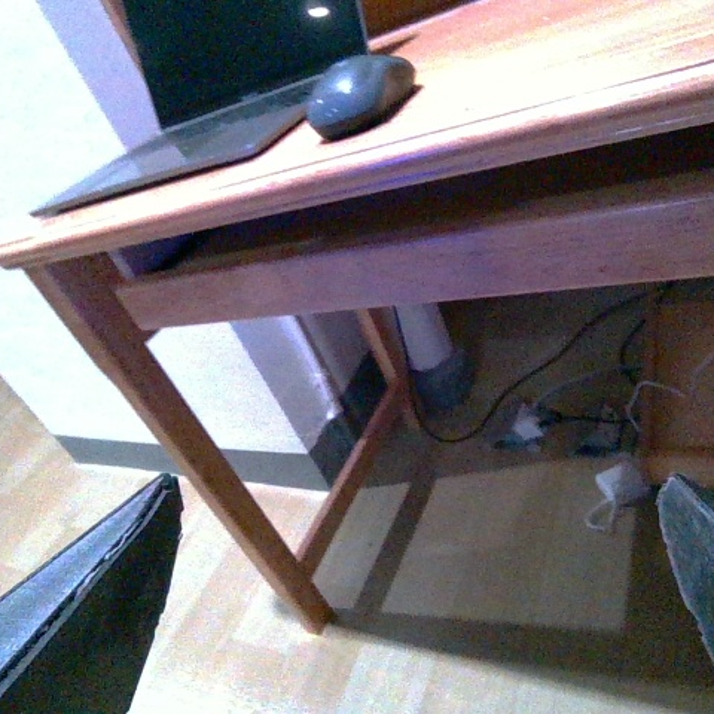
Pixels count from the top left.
Euclidean distance to the mouse from fingertips: 319 millimetres
